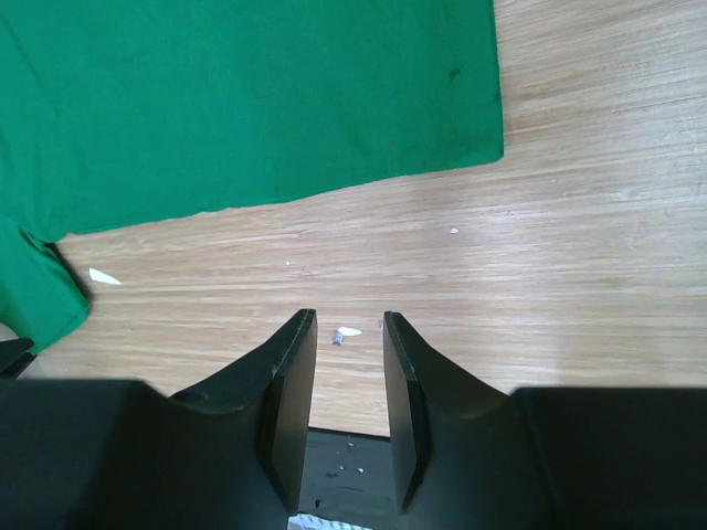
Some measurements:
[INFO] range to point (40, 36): 280 mm
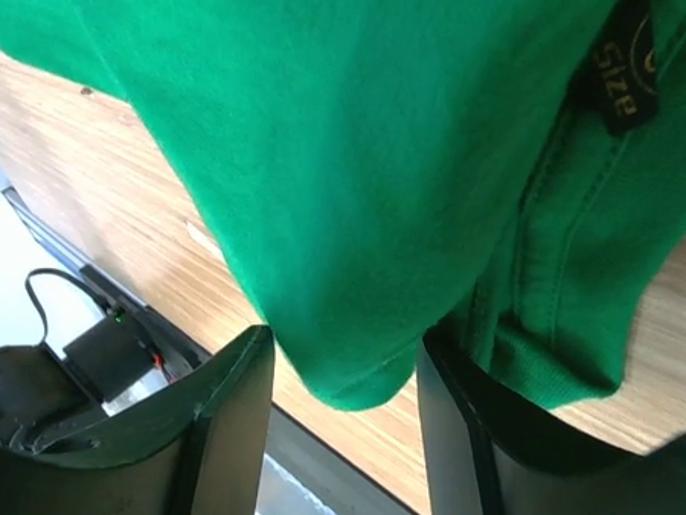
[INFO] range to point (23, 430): 430 mm
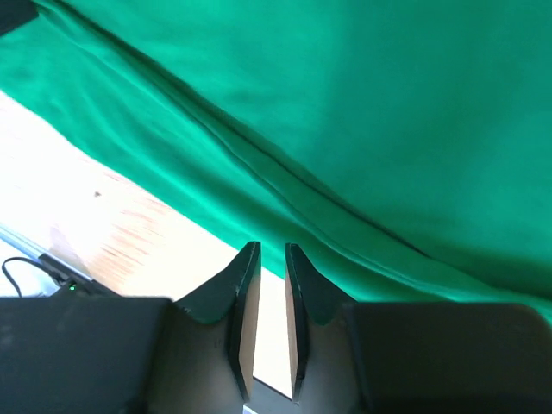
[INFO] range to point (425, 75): 107 mm
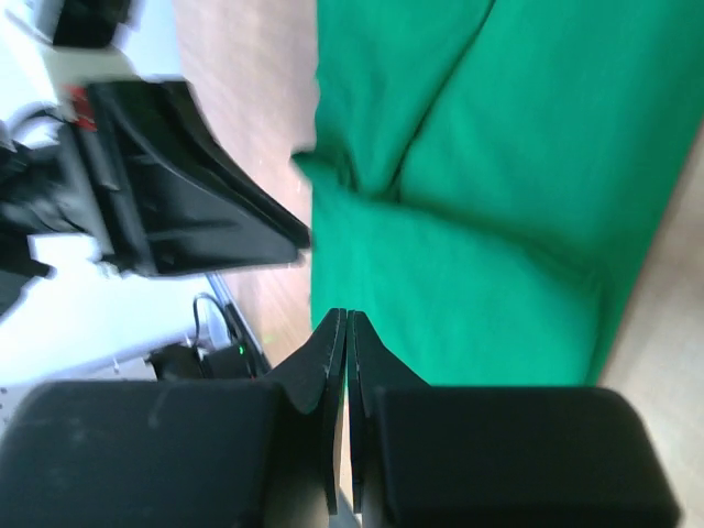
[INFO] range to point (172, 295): 885 mm
